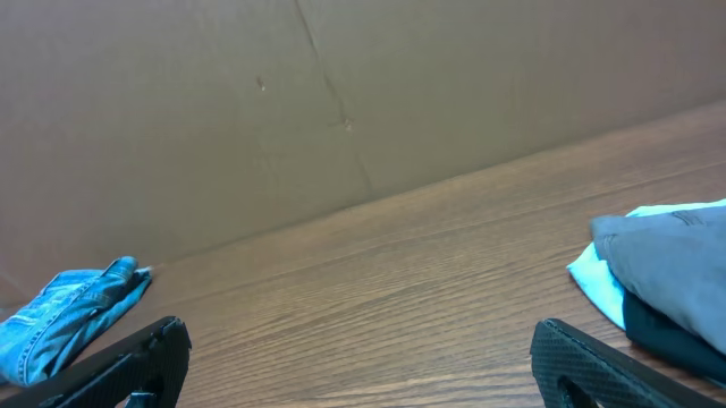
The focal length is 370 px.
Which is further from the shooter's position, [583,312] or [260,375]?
[260,375]

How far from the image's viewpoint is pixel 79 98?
600 millimetres

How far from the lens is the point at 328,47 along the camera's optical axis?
1.798ft

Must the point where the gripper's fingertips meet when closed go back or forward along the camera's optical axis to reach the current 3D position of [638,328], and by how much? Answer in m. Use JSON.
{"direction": "forward", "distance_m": 0.166}

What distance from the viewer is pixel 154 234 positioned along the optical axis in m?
0.718

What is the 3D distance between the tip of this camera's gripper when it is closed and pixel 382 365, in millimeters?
256

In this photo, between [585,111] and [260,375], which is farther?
[585,111]

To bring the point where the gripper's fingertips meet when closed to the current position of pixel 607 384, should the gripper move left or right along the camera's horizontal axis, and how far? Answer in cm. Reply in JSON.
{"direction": "right", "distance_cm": 4.6}

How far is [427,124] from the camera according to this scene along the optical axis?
593mm

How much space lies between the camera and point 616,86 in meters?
0.549

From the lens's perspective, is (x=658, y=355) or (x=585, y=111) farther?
(x=585, y=111)

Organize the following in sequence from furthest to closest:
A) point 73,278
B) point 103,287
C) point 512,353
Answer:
1. point 73,278
2. point 103,287
3. point 512,353

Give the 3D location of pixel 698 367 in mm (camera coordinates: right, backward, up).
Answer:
(205, -222, -101)

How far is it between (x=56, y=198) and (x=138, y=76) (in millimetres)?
320

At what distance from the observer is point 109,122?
61.8 centimetres

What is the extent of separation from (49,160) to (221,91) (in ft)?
1.185

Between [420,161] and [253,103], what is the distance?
0.289m

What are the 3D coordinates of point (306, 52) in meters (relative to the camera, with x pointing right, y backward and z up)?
(-0.080, -0.553, 0.225)

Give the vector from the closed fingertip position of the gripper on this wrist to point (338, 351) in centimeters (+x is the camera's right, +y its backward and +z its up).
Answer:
(-2.1, -26.5, -11.2)

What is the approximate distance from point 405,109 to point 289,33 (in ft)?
0.682

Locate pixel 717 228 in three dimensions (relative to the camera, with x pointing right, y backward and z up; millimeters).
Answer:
(284, -290, -21)

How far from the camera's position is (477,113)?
1.905 ft

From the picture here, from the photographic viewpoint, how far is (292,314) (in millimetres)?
439

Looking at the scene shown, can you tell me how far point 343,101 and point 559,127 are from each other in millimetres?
347

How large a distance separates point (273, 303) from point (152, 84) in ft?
1.321

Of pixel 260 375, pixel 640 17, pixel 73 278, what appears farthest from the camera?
pixel 73 278

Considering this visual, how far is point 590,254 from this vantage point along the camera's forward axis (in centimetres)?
34.2
